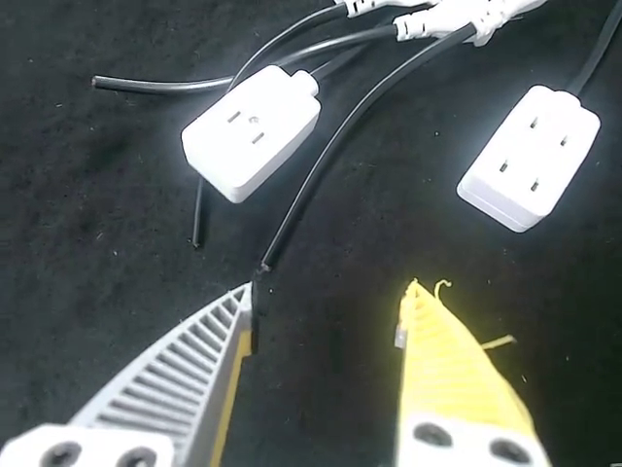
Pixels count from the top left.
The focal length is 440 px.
the single-outlet socket camera distance ... 16.2 centimetres.
the two-outlet socket block camera distance ... 15.0 centimetres.
longest extent of the two-outlet socket block ... 5.3 centimetres.
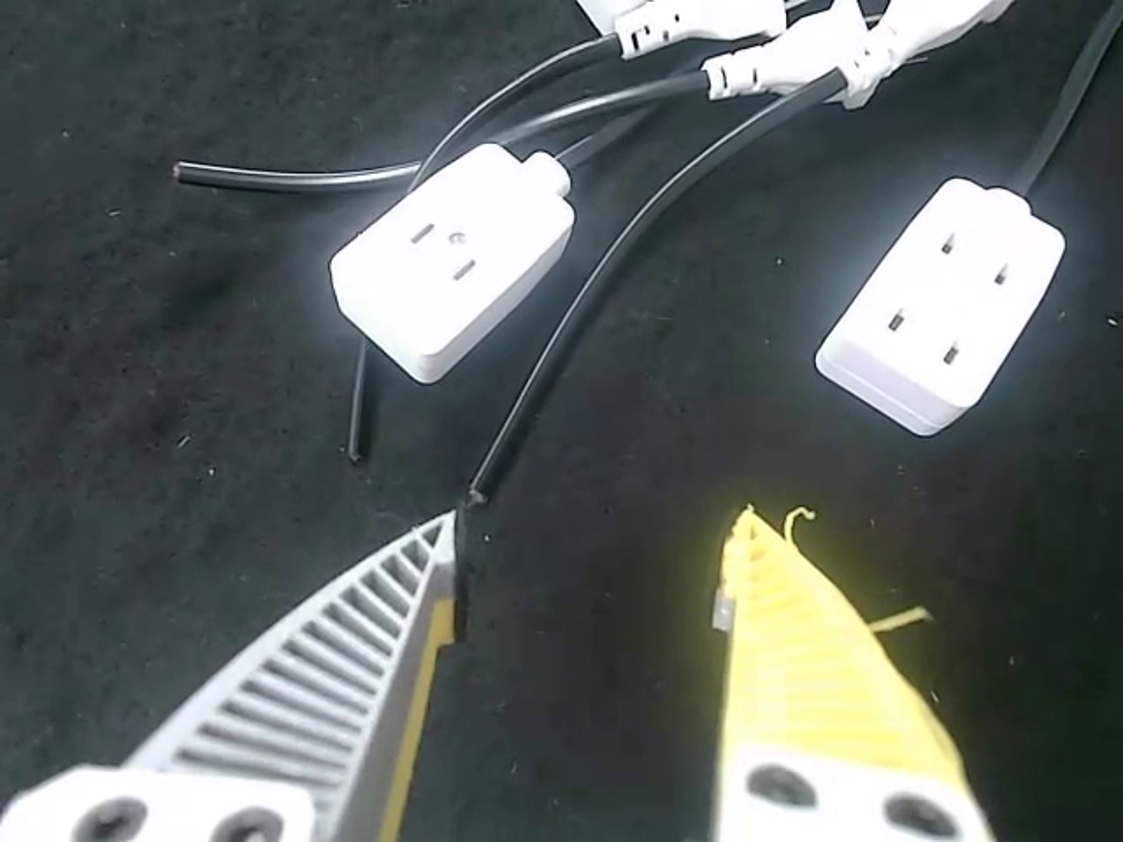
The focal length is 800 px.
the single outlet at (453,262) camera distance ... 16.4 centimetres.
the double outlet at (943,304) camera distance ... 15.5 centimetres.
longest extent of the double outlet at (943,304) ... 5.5 centimetres.
